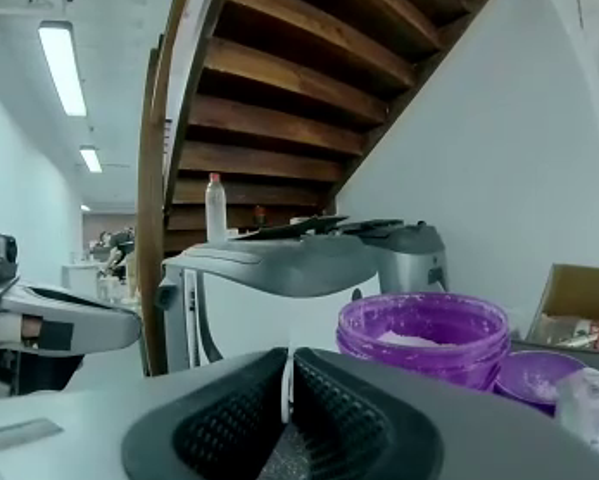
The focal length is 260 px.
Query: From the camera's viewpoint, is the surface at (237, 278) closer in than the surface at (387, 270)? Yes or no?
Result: yes
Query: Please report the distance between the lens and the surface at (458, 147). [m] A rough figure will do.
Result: 1.2
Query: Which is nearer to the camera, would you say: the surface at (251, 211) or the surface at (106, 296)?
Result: surface at (251, 211)
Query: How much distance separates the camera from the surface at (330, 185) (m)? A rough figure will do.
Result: 2.0
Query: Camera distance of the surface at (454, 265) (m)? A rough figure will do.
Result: 1.3
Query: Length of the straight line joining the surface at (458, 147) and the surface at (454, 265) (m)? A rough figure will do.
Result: 0.6
